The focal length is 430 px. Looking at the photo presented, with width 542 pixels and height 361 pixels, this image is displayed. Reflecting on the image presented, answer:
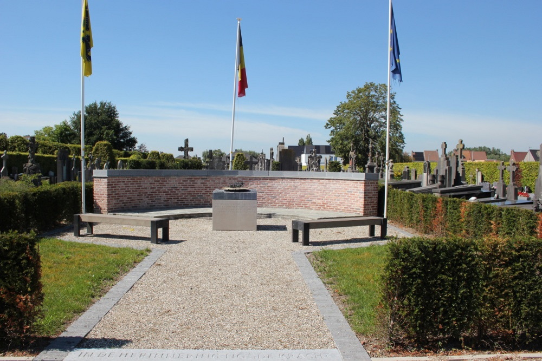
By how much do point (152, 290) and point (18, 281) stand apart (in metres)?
2.21

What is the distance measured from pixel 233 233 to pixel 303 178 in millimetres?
5543

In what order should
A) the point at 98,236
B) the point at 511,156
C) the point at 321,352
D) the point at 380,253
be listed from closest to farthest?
the point at 321,352 → the point at 380,253 → the point at 98,236 → the point at 511,156

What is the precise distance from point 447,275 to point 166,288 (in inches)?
147

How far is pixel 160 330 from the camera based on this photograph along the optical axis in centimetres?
446

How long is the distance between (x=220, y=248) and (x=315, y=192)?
7.09 meters

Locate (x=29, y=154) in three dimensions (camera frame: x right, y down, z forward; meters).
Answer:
(-12.07, -1.30, 21.41)

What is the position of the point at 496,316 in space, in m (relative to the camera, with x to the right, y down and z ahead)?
(2.16, 1.31, 4.11)

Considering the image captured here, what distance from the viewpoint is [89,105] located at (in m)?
56.7

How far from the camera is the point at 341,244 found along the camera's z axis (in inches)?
372

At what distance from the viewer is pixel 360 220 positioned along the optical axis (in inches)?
390

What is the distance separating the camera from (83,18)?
36.8 feet

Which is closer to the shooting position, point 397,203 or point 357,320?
point 357,320

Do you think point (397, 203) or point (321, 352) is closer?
point (321, 352)

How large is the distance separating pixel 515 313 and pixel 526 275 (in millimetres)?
382

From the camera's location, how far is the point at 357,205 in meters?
14.2

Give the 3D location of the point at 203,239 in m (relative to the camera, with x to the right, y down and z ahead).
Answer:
(-1.55, 1.35, 9.81)

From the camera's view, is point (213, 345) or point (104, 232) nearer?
point (213, 345)

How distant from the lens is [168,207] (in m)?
15.0

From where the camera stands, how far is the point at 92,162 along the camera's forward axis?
89.4 ft

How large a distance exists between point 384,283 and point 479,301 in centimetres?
90

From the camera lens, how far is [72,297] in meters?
5.36

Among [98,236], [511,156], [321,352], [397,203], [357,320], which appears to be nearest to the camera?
[321,352]
